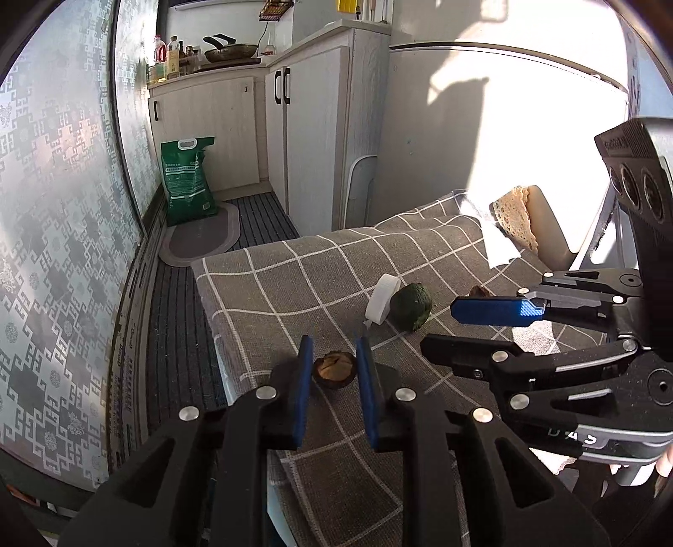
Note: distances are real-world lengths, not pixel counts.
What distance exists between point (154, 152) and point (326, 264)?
1473mm

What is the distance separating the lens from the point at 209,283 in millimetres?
145

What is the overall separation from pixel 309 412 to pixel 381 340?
6.8 centimetres

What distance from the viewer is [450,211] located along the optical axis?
11.07 inches

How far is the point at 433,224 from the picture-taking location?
252mm

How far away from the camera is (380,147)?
1.519ft

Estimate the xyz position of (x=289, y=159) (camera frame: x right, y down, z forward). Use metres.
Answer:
(-0.160, -0.424, 0.839)

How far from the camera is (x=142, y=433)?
392mm

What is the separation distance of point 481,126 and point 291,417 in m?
0.34

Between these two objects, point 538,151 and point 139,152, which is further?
point 139,152

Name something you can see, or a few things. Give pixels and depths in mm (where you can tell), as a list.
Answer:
- fridge [484, 126]: 234 mm
- floor mat [198, 240]: 993 mm
- green bag [187, 181]: 1019 mm
- patterned glass door [55, 253]
- grey checked cloth [295, 286]: 172 mm

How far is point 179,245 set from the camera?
960 millimetres

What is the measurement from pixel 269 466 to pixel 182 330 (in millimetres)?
721

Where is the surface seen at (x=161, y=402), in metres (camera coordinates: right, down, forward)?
(-0.431, 0.308, 0.485)

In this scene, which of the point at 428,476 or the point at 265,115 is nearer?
the point at 428,476

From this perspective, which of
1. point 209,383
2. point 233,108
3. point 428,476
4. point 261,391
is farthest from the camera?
point 233,108

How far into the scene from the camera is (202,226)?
1082 mm

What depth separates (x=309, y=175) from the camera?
2.249 feet
